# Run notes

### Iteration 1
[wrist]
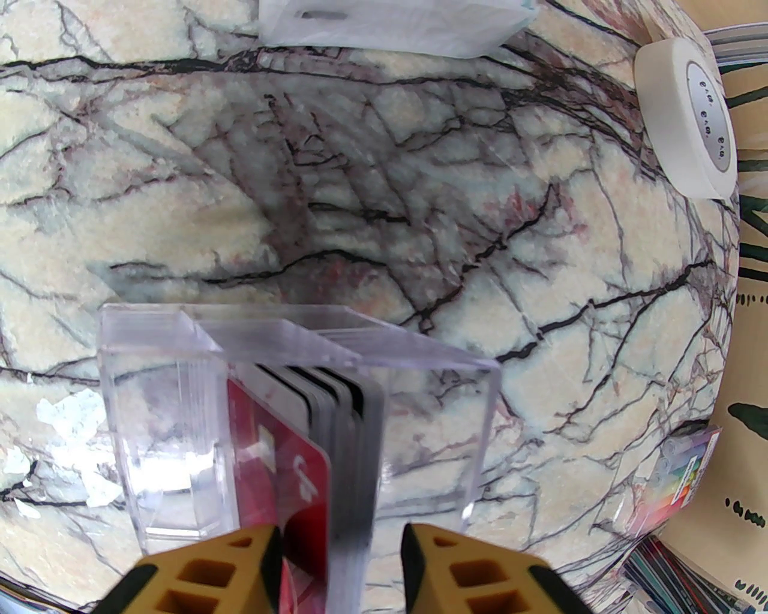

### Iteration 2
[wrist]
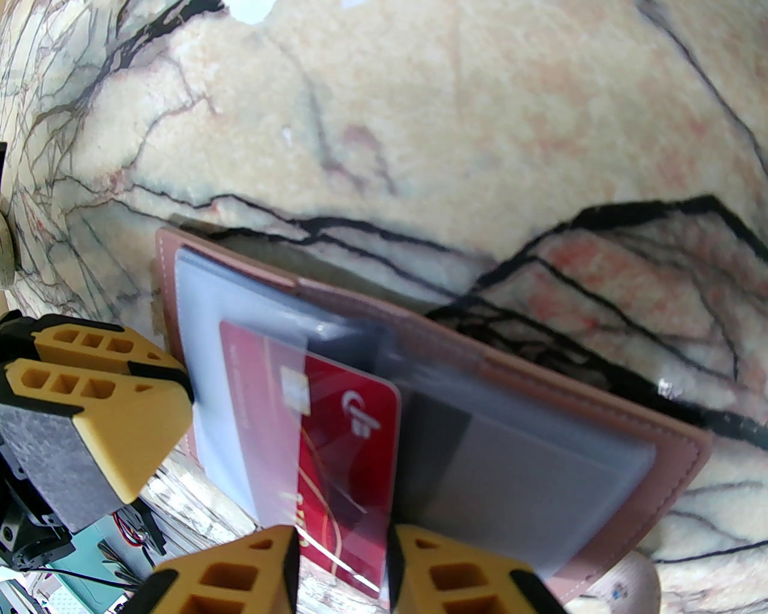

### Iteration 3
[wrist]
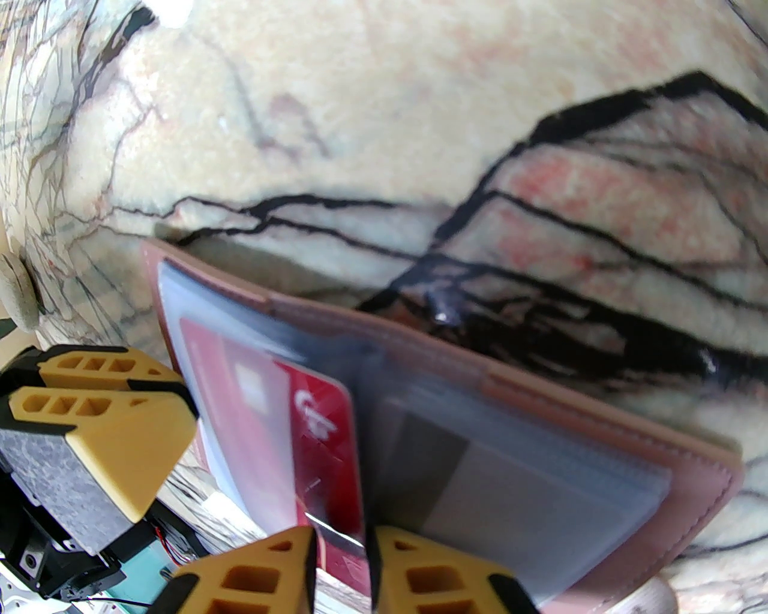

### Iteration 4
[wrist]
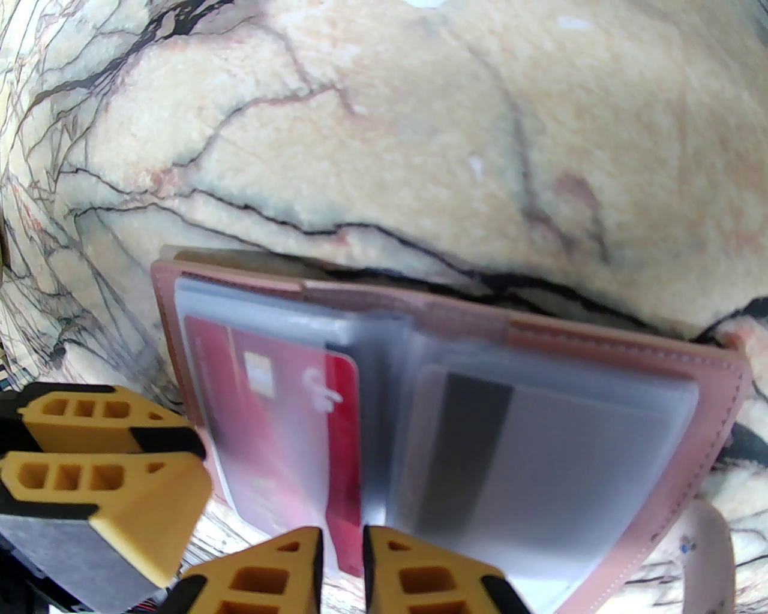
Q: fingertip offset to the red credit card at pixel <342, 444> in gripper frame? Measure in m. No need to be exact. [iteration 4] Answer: The TCP reaches the red credit card at pixel <342, 444> after a tool-frame translation of 0.00 m left, 0.02 m up and 0.01 m forward.
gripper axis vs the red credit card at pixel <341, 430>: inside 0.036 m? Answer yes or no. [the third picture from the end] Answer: Yes
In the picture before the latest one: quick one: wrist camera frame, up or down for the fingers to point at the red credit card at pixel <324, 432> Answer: Aiming the end effector at the red credit card at pixel <324, 432> requires, in the camera image, a move up.
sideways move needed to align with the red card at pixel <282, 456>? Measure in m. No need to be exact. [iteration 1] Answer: Measured left/right from the fingertips, the red card at pixel <282, 456> sits 0.02 m left.
